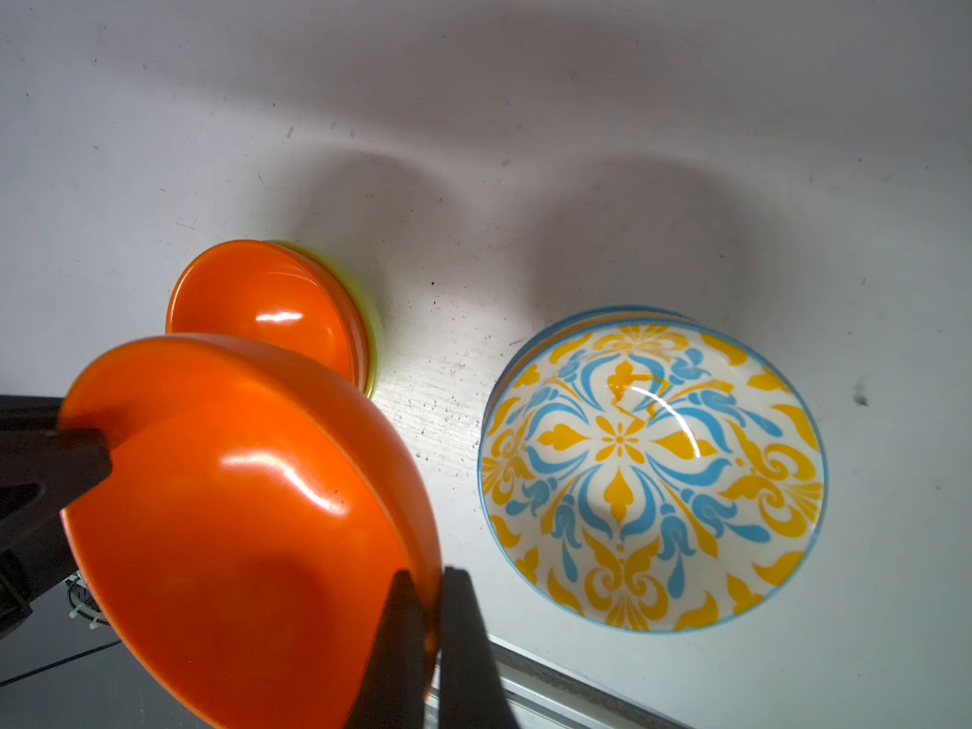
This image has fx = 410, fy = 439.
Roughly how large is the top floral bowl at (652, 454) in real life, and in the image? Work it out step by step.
Actual span ≈ 12.1 cm
Opposite edges: (583, 616), (717, 332)
Span in pixels = √((717 − 583)² + (616 − 332)²) = 314 px
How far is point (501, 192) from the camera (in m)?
0.233
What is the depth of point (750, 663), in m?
0.258
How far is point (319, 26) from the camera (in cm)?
23.9
